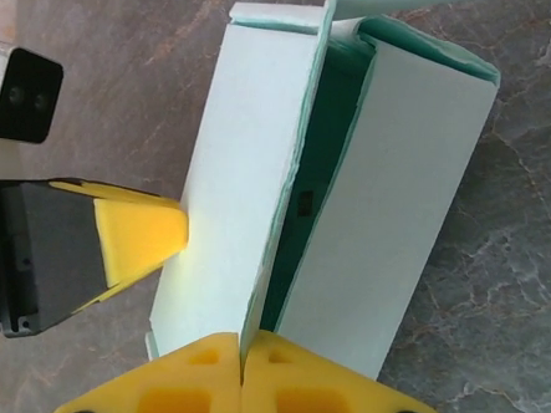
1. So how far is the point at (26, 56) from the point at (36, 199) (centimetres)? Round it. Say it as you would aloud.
seven centimetres
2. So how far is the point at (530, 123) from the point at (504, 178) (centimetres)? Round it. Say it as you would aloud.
two centimetres
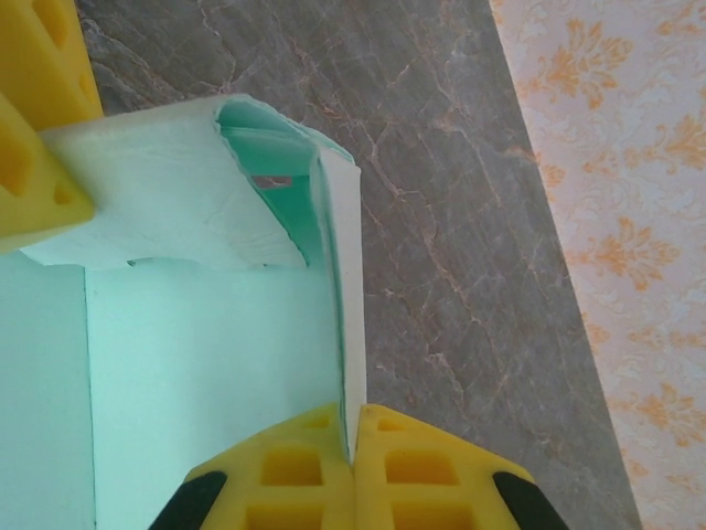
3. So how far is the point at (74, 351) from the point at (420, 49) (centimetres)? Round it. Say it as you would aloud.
twenty-three centimetres
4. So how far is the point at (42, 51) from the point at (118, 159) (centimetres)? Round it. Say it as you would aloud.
three centimetres
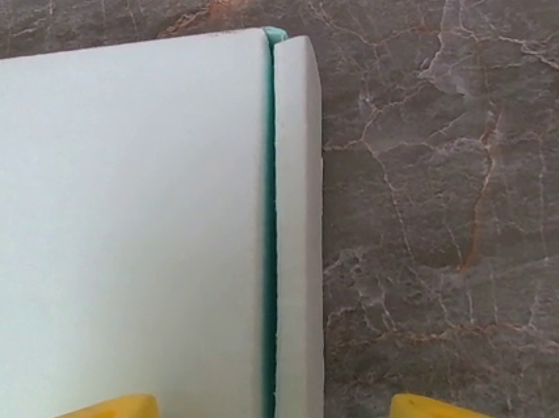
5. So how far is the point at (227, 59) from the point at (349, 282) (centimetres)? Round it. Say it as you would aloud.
seven centimetres
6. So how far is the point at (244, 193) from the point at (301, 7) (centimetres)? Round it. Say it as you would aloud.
seven centimetres
